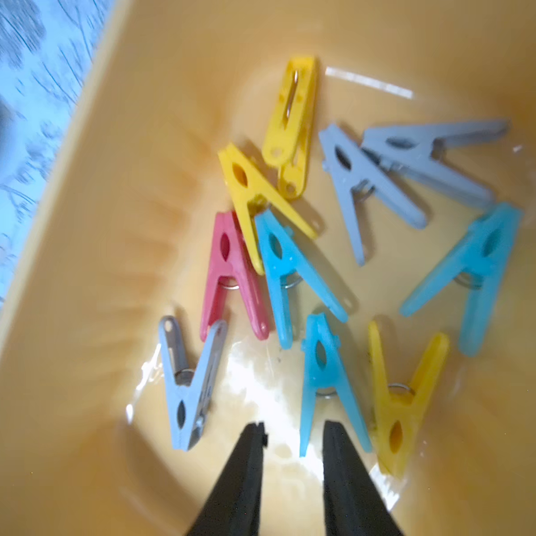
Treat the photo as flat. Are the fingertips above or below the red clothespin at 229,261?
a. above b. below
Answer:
b.
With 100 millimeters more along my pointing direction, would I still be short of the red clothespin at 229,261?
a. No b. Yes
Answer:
a.
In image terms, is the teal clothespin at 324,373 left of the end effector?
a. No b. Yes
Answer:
a.
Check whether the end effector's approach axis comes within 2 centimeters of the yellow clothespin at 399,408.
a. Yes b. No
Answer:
b.
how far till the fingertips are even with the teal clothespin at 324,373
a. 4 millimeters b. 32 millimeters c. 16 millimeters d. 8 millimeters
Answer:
b.
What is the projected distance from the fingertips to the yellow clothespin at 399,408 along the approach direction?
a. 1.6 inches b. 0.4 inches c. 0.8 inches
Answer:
c.
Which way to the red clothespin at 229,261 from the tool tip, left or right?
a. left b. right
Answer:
a.
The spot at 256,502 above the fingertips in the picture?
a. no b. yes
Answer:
a.
